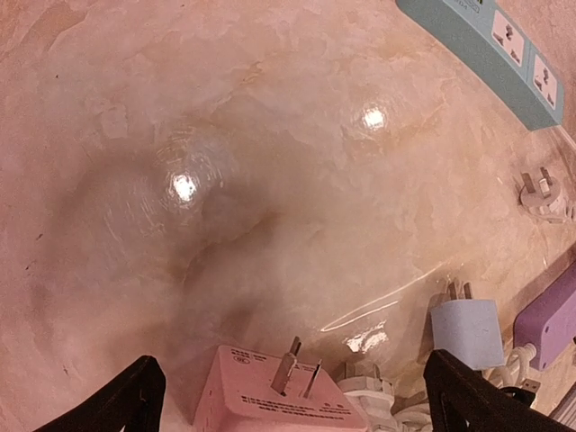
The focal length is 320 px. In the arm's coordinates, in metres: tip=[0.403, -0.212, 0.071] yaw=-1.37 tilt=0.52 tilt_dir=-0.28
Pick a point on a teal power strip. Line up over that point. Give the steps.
Teal power strip: pixel (474, 29)
Going straight down, the gripper lands at: (261, 318)
Gap right in the picture: about 0.131 m
Gap up in the picture: about 0.165 m
Picture right, in the arm's axes = (cos(yaw), sin(yaw)) = (cos(-1.37), sin(-1.37)) = (0.199, -0.980)
Picture up, in the arm's axes = (-sin(yaw), cos(yaw)) = (0.980, 0.199)
Move = gap right * picture right + gap up * picture up = 0.131 * (0.199, -0.980) + 0.165 * (0.980, 0.199) = (0.188, -0.096) m
Goal = tip + move = (0.403, -0.212) + (0.188, -0.096) = (0.591, -0.308) m
Length of the move = sqrt(0.188^2 + (-0.096)^2) = 0.211 m
Lined up before moving (within 0.02 m)? 0.211 >= 0.02, so no
